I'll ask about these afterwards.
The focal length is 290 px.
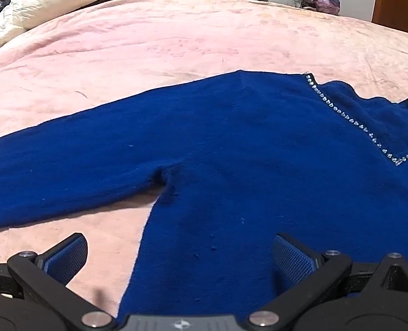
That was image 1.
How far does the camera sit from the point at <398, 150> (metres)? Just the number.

0.246

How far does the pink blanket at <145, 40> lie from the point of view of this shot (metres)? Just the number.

0.444

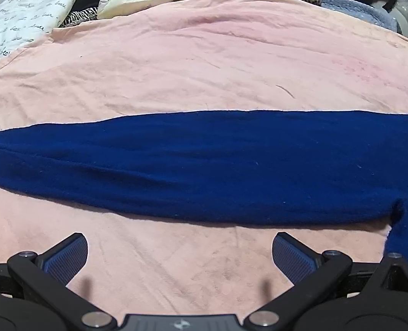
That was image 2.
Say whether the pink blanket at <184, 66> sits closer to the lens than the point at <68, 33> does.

Yes

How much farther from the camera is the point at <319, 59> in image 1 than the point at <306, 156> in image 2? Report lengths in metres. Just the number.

0.165

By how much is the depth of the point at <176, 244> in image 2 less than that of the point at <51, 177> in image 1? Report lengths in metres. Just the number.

0.036

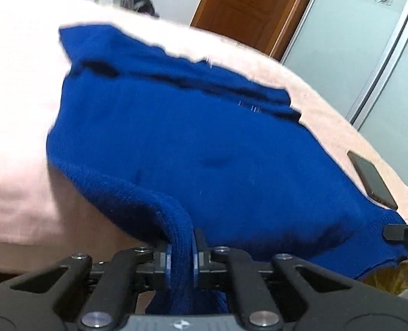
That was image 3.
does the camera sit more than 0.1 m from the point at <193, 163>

Yes

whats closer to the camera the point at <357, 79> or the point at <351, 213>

point at <351, 213>

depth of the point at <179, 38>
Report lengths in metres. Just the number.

0.742

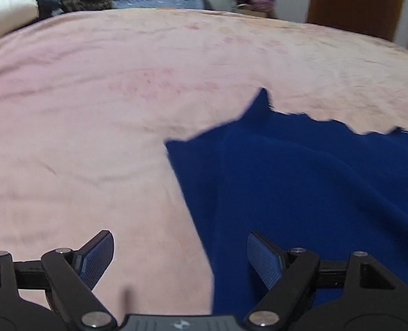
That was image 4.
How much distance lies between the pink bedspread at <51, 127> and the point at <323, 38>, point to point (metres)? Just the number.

0.607

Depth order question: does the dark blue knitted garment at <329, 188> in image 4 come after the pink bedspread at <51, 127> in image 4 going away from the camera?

No

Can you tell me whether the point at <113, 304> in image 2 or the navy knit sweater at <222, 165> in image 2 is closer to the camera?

point at <113, 304> in image 2

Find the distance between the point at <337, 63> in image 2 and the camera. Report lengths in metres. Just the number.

0.390

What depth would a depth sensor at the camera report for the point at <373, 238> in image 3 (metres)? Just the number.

0.275

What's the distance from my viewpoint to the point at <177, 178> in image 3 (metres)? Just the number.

0.245

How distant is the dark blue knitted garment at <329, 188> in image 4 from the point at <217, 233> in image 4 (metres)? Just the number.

0.098

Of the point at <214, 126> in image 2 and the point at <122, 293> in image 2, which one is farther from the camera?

point at <214, 126> in image 2

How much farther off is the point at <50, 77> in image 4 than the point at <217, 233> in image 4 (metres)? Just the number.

0.164

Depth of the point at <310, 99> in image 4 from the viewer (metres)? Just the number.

0.366

